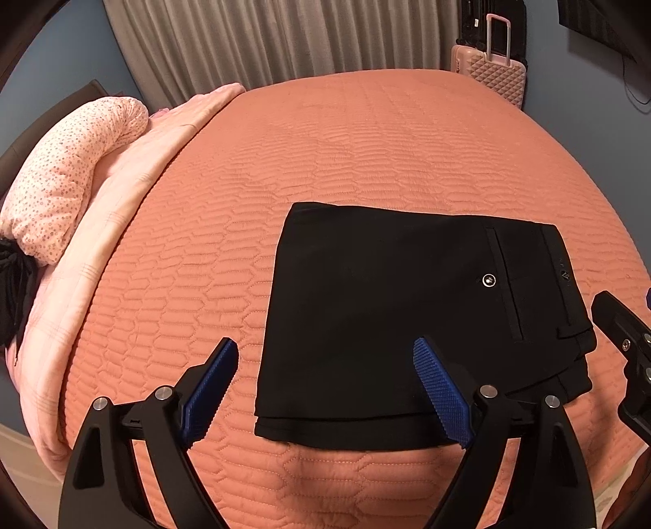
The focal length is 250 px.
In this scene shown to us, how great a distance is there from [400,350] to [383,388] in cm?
3.6

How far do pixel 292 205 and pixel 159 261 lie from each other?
0.233 metres

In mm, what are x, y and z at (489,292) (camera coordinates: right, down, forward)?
(159, 20, 206)

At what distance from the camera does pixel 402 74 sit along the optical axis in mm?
763

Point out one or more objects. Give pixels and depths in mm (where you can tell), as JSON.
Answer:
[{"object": "orange quilted bed", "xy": [365, 154], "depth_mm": 408}, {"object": "spotted pink duvet", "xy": [65, 178]}]

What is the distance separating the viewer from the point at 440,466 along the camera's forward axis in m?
0.151

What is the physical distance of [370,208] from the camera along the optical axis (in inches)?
11.93

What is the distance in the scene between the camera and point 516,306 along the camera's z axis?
0.188 m

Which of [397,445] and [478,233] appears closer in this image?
[397,445]

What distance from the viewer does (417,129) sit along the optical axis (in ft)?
1.476

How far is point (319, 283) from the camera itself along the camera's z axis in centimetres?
25.6

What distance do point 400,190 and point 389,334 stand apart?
0.220 meters

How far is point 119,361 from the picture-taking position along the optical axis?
0.810 feet

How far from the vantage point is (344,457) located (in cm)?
17.4

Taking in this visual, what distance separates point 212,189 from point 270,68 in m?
1.406

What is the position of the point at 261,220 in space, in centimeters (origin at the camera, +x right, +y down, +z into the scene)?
(-9.1, -7.4, 34.8)

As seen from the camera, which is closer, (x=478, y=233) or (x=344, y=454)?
(x=344, y=454)

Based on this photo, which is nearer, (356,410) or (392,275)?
(356,410)
